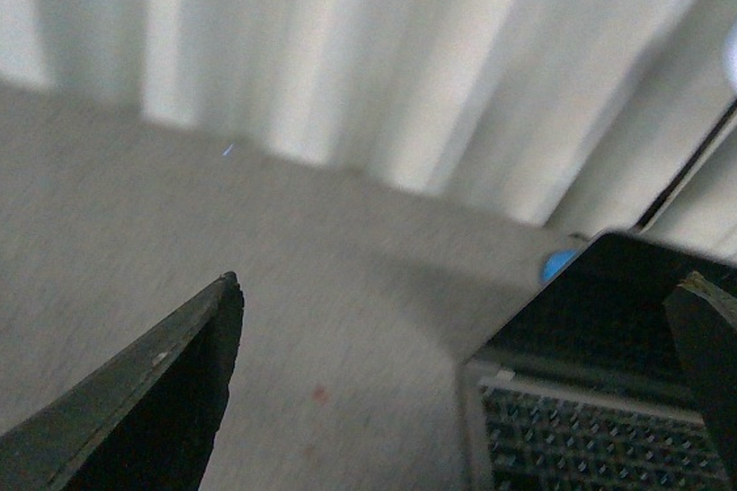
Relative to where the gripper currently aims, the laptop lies 5.6 in right and 12.5 in down.
